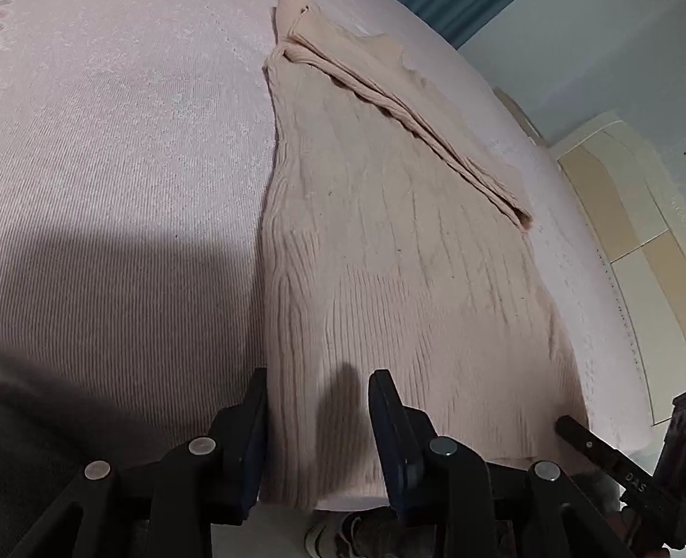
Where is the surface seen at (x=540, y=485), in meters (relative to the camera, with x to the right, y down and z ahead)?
(0.044, 0.044, 0.059)

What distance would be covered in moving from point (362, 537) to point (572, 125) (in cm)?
240.3

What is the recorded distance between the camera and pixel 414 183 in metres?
0.26

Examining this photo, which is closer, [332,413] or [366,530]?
[332,413]

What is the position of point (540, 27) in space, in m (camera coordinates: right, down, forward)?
(1.317, -1.630, 1.604)

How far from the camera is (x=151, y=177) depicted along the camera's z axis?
12.7 cm

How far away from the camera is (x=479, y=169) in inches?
14.47

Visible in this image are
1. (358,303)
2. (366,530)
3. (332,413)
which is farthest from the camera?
(366,530)

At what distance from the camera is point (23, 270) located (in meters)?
0.08

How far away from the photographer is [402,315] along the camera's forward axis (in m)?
0.18

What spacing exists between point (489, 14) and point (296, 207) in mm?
2361

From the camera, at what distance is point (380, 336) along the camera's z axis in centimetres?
16.1

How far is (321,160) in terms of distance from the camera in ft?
0.65

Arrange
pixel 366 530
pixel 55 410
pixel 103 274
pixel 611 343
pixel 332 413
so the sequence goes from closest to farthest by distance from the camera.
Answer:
pixel 55 410 → pixel 103 274 → pixel 332 413 → pixel 366 530 → pixel 611 343

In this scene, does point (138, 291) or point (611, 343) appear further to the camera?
point (611, 343)

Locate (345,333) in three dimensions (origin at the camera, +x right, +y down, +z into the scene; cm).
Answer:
(0.1, 2.3, 14.9)

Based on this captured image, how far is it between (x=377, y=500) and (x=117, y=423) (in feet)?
0.34

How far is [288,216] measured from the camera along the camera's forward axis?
0.16 metres

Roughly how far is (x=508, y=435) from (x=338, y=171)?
0.19 metres

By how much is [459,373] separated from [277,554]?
54.7 cm

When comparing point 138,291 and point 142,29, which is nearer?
point 138,291

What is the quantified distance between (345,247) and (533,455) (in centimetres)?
18.8

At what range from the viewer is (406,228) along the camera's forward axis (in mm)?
219
